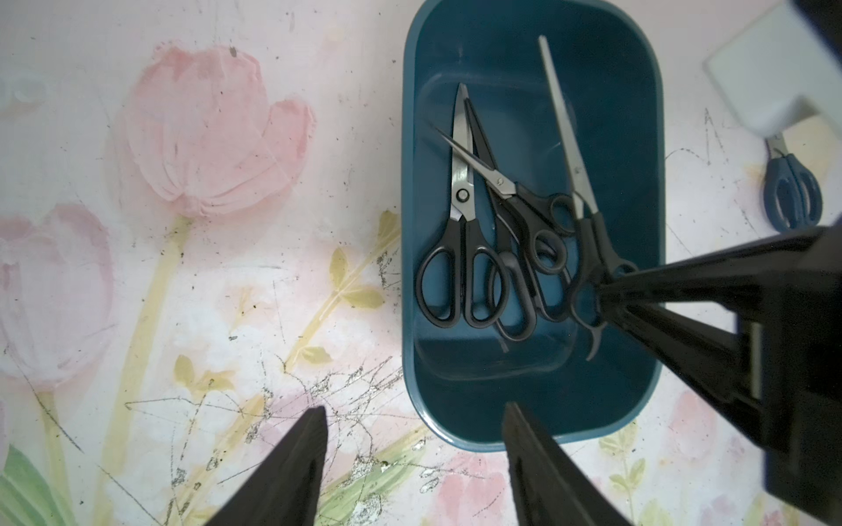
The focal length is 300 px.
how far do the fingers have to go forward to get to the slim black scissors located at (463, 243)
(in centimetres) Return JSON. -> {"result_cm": 14.1}
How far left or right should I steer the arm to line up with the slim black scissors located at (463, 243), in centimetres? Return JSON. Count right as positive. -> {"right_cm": 3.5}
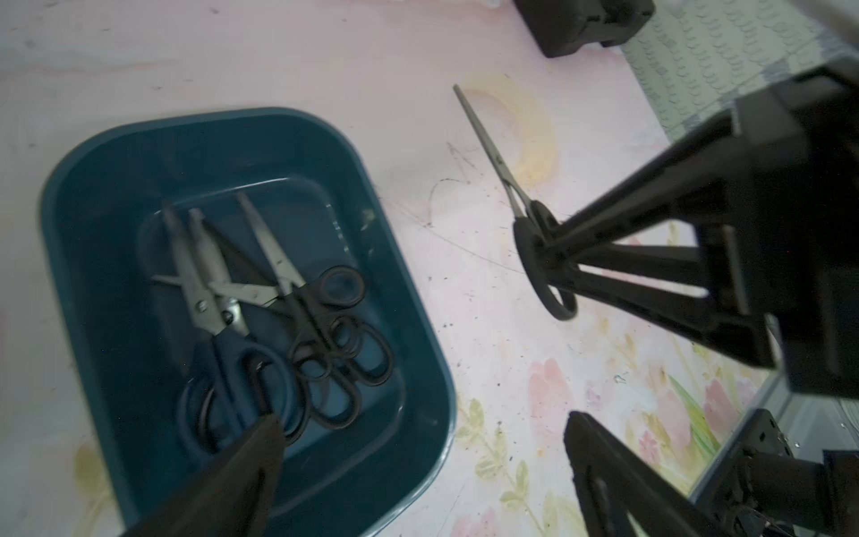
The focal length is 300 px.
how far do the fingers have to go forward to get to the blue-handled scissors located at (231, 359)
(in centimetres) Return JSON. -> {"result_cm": 8.9}
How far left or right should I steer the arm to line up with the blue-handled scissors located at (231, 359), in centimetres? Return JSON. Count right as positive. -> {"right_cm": -12.9}
